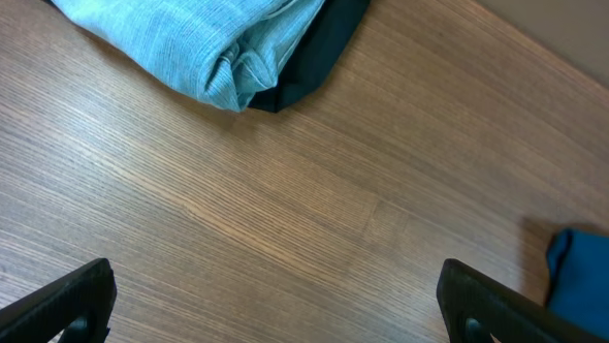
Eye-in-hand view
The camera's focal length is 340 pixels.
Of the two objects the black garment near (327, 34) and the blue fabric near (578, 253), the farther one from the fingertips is the blue fabric.
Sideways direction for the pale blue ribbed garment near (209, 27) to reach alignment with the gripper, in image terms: right.
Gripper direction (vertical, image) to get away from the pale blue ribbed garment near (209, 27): down.
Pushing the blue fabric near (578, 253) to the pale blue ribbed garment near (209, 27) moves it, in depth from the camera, closer
